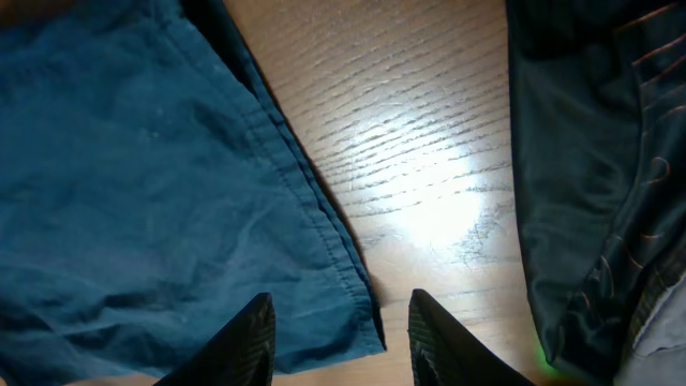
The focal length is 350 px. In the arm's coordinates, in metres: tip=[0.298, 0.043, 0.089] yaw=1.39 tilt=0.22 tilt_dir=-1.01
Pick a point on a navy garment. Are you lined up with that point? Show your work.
Navy garment: at (169, 219)
Where the gripper would land: (372, 150)
Gap right in the picture ≈ -0.136 m
Gap up in the picture ≈ -0.063 m
Picture right, in the arm's axes = (cos(yaw), sin(yaw)) = (cos(1.39), sin(1.39)) = (0.180, 0.984)
Picture up, in the arm's axes = (-sin(yaw), cos(yaw)) = (-0.984, 0.180)
Move = gap right × picture right + gap up × picture up = -0.136 × (0.180, 0.984) + (-0.063) × (-0.984, 0.180) = (0.038, -0.145) m
Target = tip + move = (0.298, 0.043) + (0.038, -0.145) = (0.336, -0.102) m
Distance to move = √(0.038² + (-0.145)²) = 0.150 m
Lined up (within 0.02 m)? 0.150 ≥ 0.02, so no
